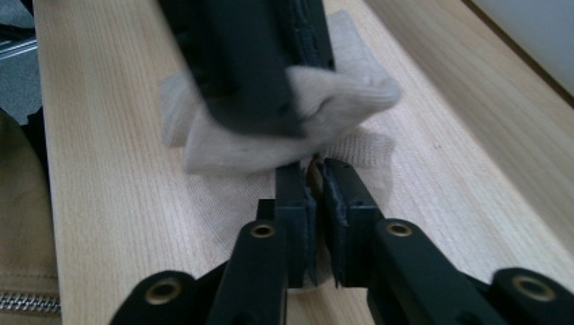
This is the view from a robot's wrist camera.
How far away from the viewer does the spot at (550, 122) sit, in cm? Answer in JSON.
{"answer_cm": 12.3}
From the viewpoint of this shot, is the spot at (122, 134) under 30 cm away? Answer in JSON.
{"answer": true}
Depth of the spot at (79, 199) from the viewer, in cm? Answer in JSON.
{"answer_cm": 12.5}
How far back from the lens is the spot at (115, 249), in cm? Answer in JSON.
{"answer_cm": 11.5}
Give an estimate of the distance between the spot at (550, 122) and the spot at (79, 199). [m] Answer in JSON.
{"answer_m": 0.203}
